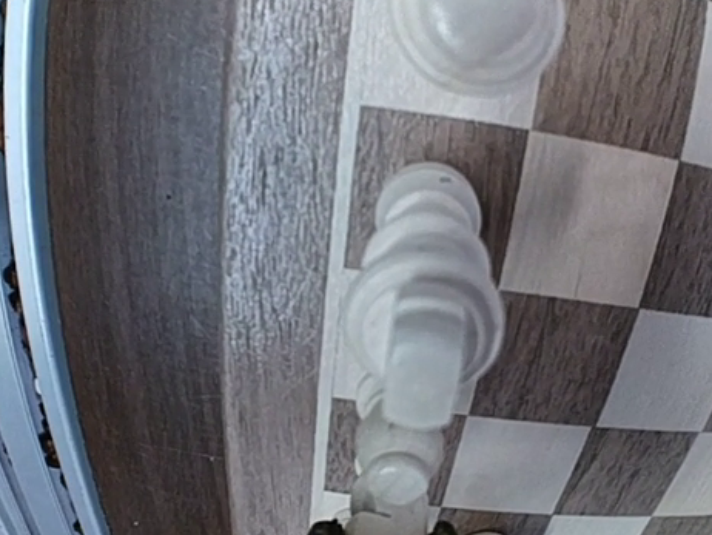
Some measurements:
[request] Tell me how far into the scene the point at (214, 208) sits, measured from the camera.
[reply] 0.124 m.
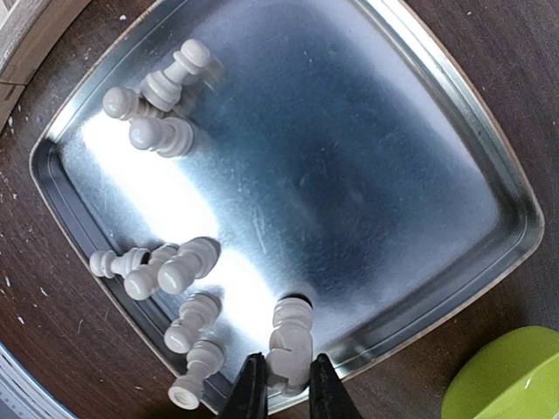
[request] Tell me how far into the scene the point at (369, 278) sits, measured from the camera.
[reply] 0.126 m.
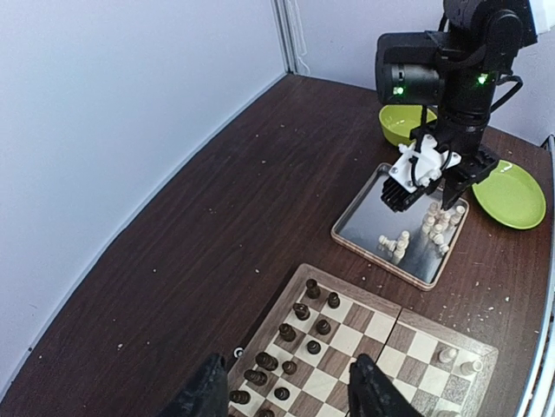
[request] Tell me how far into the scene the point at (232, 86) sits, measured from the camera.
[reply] 0.654 m.
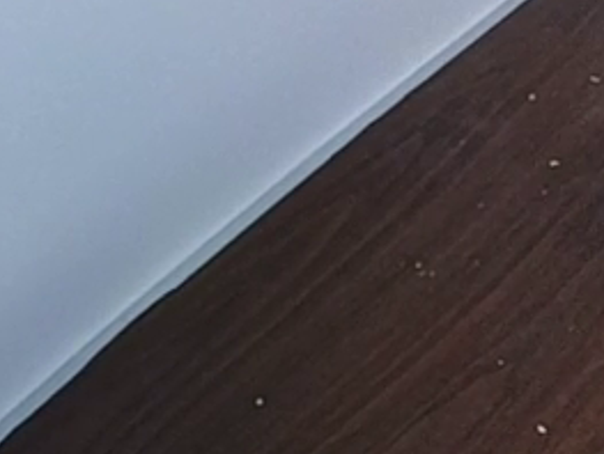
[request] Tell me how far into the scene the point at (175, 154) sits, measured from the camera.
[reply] 0.578 m.
